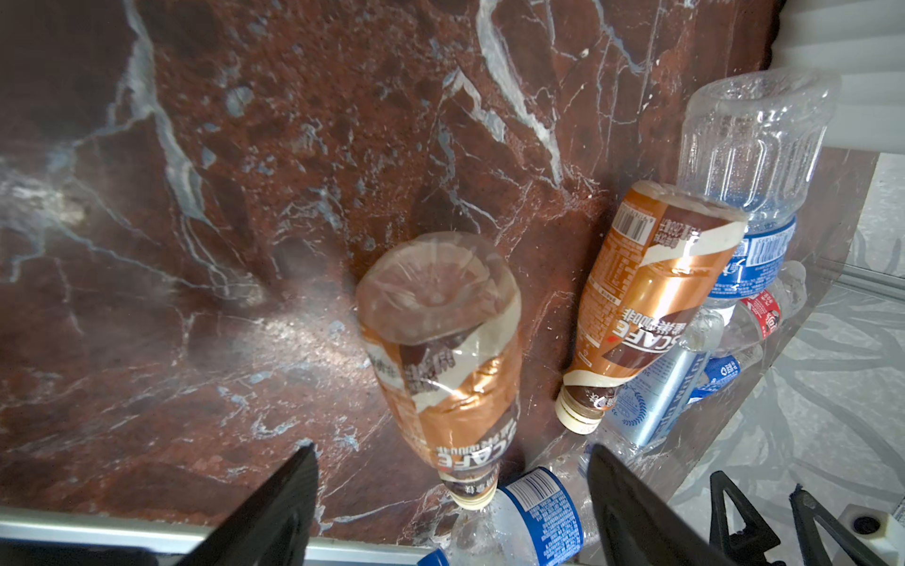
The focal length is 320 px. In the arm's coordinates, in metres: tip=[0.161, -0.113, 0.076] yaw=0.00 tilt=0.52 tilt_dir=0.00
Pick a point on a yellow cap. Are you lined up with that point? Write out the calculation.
Yellow cap: pixel (582, 425)
Spot straight below the gripper: (422, 421)
Gap right in the picture ≈ 0.135 m
Gap up in the picture ≈ -0.103 m
Picture right, in the arm's axes = (cos(yaw), sin(yaw)) = (cos(0.00), sin(0.00)) = (1.000, 0.000)
Picture up, in the arm's axes = (-sin(yaw), cos(yaw)) = (0.000, 1.000)
Move = gap right · picture right + gap up · picture up = 0.135 · (1.000, 0.000) + (-0.103) · (0.000, 1.000) = (0.135, -0.103) m
Target = tip + move = (0.161, -0.113) + (0.135, -0.103) = (0.296, -0.216) m
Length of the move = √(0.135² + (-0.103)²) = 0.170 m
Lined up (within 0.02 m)? 0.170 ≥ 0.02, so no
